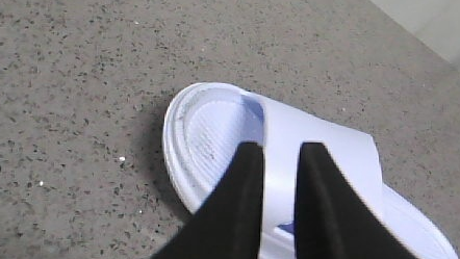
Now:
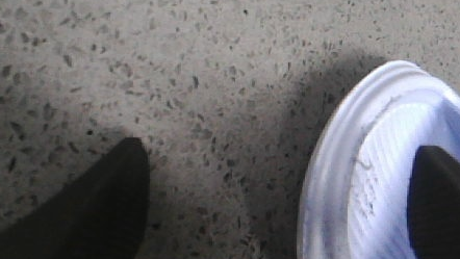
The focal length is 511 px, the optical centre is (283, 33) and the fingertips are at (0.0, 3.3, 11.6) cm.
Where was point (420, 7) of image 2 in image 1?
[223, 63]
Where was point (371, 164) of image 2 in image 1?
[204, 134]
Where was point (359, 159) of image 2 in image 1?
[190, 130]
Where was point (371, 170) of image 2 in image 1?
[204, 136]
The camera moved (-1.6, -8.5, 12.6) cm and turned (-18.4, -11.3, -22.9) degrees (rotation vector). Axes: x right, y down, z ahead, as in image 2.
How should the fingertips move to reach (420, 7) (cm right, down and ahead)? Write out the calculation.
Match in image 1: (223, 63)
Lens distortion: small
Corrected for the turn = (223, 63) rotated by (18.4, 11.3, 22.9) degrees = (348, -107)
Parallax in y = -107 - 7 = -114 px
Pixels from centre = -107 - 33 = -140 px
Depth = (focal length * move down - pixels from centre * move ahead) / parallax = (511 * (-8.5) - (-140) * 12.6) / (-114) = (-4343.5 - (-1764)) / (-114) = -2579.5 / (-114) = 22.6 cm
Right of the camera = (x - centre x) * depth / focal length = (420 - 283) * 22.6 / 511 = 6.1 cm
Down from the camera = (y - centre y) * depth / focal length = (7 - 33) * 22.6 / 511 = -1.1 cm
Offset = (right, down, depth) - fingertips = (6.1, -1.1, 22.6) - (0.0, 3.3, 11.6) = (6.1, -4.4, 11.0) cm
If I closed now, would that point be between the fingertips? no
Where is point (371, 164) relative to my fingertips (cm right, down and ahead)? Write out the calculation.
Match in image 1: (204, 134)
Lens distortion: small
Corrected for the turn = (204, 134) rotated by (18.4, 11.3, 22.9) degrees = (304, -46)
Parallax in y = -46 - 164 = -210 px
Pixels from centre = -46 - 33 = -79 px
Depth = (focal length * move down - pixels from centre * move ahead) / parallax = (511 * (-8.5) - (-79) * 12.6) / (-210) = (-4343.5 - (-995.4)) / (-210) = -3348.1 / (-210) = 15.9 cm
Right of the camera = (x - centre x) * depth / focal length = (371 - 283) * 15.9 / 511 = 2.7 cm
Down from the camera = (y - centre y) * depth / focal length = (164 - 33) * 15.9 / 511 = 4.1 cm
Offset = (right, down, depth) - fingertips = (2.7, 4.1, 15.9) - (0.0, 3.3, 11.6) = (2.7, 0.8, 4.3) cm
If I closed now, would that point be between the fingertips? no
